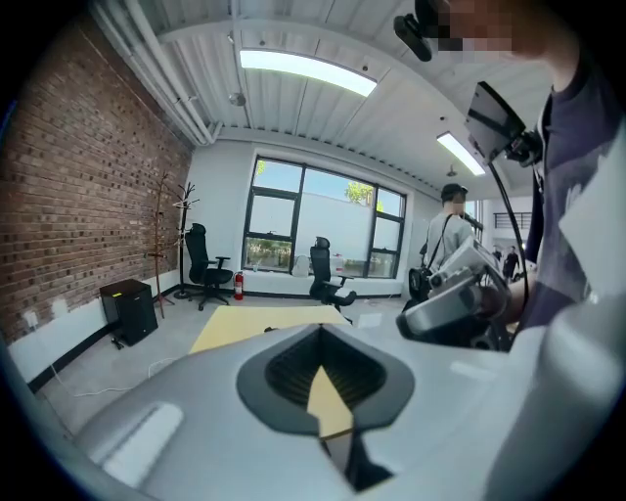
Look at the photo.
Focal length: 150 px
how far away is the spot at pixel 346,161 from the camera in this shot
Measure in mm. Roughly 2375 millimeters from the viewpoint.
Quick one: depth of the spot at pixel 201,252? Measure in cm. 178.8 centimeters from the camera.
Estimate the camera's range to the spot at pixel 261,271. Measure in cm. Its depth is about 251.1 centimeters.
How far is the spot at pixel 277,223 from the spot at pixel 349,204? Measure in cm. About 144.1 centimeters, straight-line.
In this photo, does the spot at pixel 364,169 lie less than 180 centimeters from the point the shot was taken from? no
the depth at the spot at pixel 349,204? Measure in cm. Approximately 280.9 centimeters.
